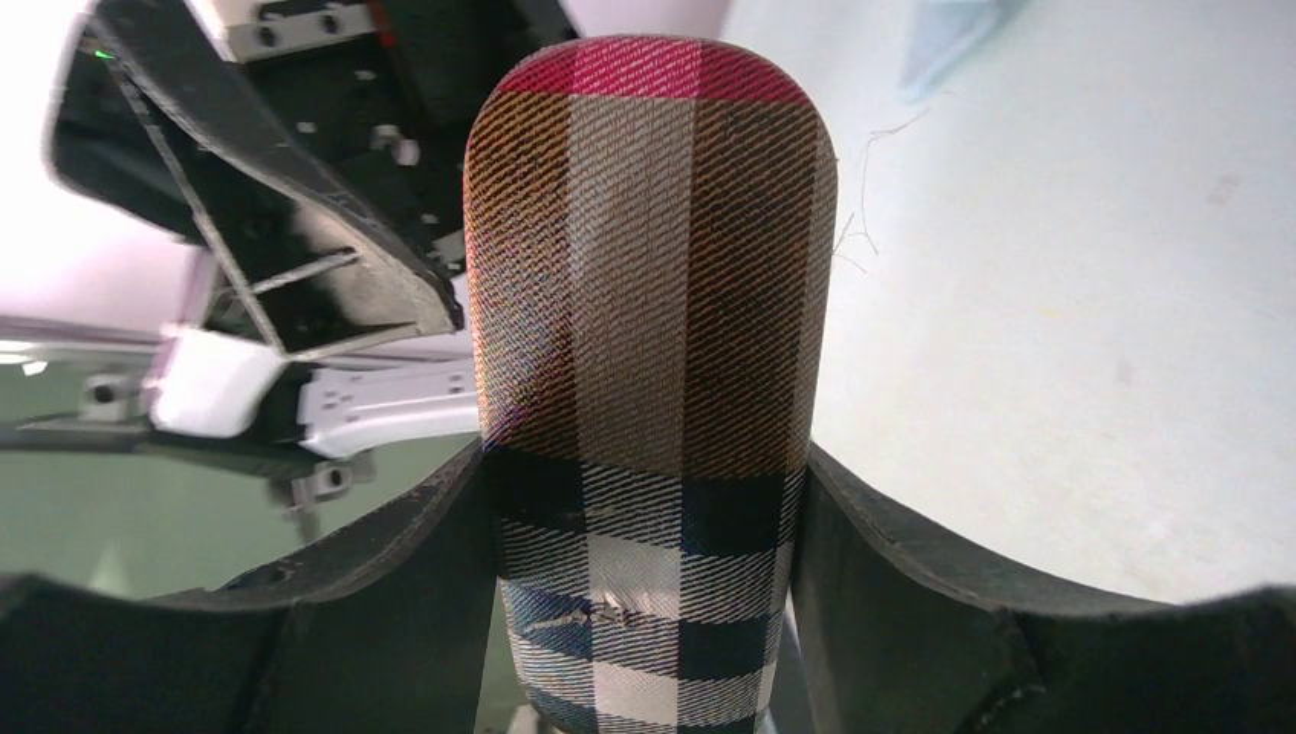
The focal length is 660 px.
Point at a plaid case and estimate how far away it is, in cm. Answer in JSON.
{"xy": [650, 172], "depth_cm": 9.6}
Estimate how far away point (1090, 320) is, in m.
0.26
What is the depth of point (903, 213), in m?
0.37
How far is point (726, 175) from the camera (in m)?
0.10
